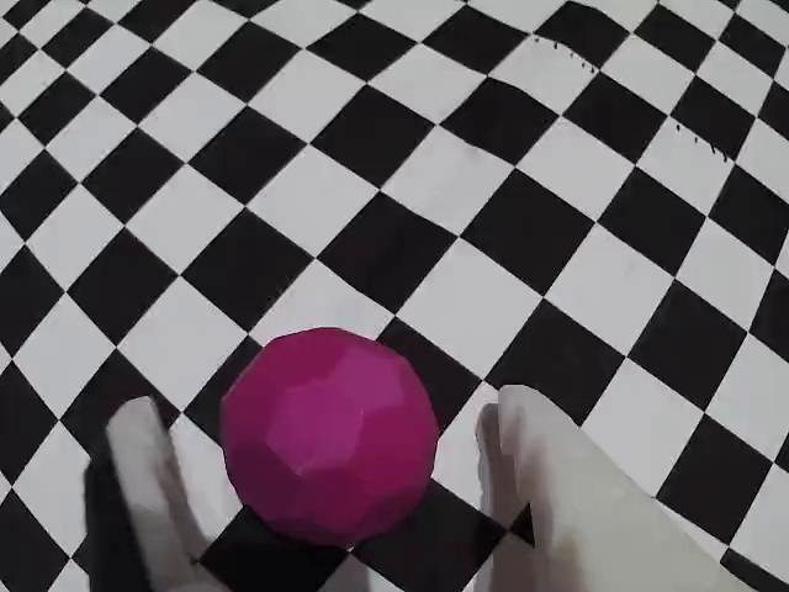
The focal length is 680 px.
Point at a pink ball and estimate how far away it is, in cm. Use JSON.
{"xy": [329, 431], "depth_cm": 8.7}
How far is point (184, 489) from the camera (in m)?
0.111
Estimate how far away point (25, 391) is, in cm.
11.5
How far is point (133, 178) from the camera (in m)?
0.137
